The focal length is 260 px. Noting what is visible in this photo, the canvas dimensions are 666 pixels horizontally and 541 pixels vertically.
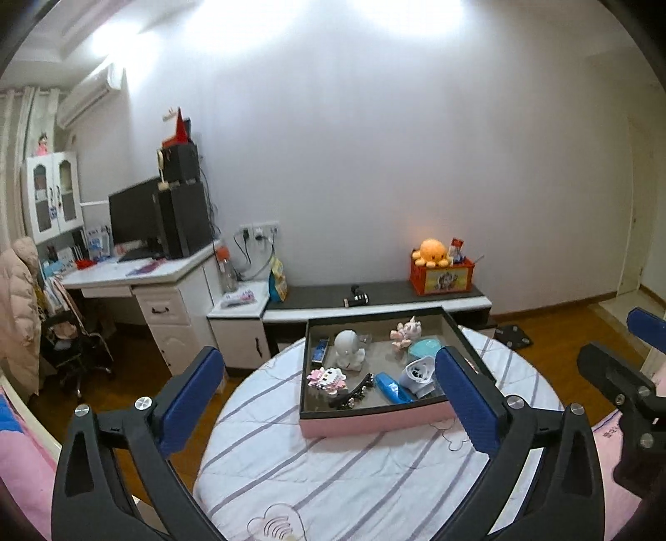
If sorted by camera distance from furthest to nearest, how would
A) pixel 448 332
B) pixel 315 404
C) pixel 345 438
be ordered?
pixel 448 332, pixel 315 404, pixel 345 438

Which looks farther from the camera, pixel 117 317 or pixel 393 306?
pixel 117 317

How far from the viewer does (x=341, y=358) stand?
0.418m

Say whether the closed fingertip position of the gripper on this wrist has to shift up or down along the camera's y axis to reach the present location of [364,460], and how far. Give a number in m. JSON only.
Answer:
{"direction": "down", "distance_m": 0.201}

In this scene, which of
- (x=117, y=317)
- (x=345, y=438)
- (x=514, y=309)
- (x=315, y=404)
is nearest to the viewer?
(x=345, y=438)

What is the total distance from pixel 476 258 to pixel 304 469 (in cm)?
155.4

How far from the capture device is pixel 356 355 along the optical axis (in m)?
0.419

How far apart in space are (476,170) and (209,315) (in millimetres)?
1673

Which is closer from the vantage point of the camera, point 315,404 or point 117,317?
point 315,404

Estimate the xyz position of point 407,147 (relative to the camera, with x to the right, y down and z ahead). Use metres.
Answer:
(0.432, -0.677, 1.207)

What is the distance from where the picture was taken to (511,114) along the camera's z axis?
105.0cm

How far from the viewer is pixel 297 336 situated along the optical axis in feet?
4.044

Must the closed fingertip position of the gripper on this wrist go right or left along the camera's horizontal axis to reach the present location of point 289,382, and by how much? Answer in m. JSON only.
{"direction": "left", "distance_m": 0.064}

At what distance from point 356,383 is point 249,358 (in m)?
1.042

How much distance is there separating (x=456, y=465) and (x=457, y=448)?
0.026 meters

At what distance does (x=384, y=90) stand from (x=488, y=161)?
722 millimetres

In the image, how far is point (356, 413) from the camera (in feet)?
0.929

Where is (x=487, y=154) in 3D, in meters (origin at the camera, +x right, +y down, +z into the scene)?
(0.945, -0.704, 1.176)

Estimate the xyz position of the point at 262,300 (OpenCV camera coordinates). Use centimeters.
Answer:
(-33.6, 13.8, 129.4)

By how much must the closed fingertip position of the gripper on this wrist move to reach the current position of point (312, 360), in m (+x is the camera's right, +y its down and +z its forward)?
(-0.025, 0.118, 0.305)

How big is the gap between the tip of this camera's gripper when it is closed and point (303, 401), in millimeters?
233

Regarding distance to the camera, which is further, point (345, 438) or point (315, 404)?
point (315, 404)

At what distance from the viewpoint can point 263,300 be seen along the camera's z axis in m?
1.295

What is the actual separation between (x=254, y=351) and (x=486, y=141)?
5.832 feet

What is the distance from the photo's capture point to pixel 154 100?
1.102 meters

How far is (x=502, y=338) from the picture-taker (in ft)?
4.504

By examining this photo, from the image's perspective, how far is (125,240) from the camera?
1.272 metres
